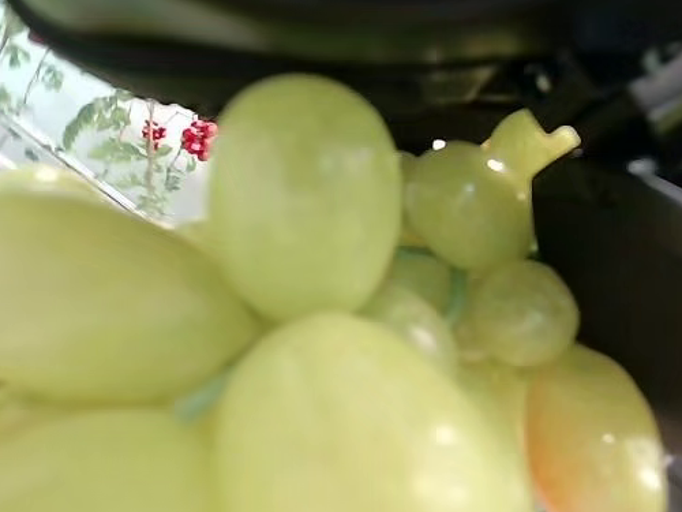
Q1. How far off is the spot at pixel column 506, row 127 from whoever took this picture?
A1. 0.080 metres

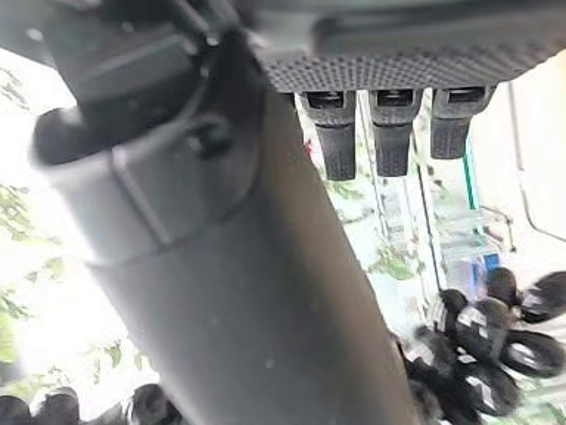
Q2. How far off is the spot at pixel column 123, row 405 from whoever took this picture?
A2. 0.188 metres

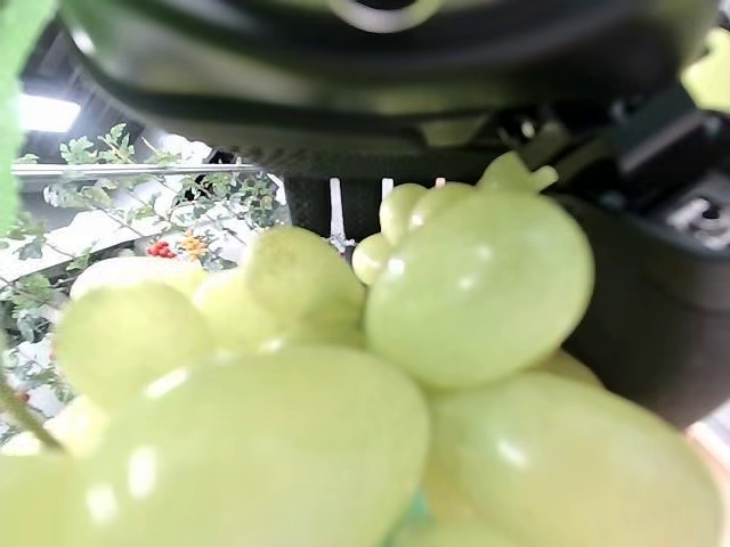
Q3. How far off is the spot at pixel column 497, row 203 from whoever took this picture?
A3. 0.052 metres

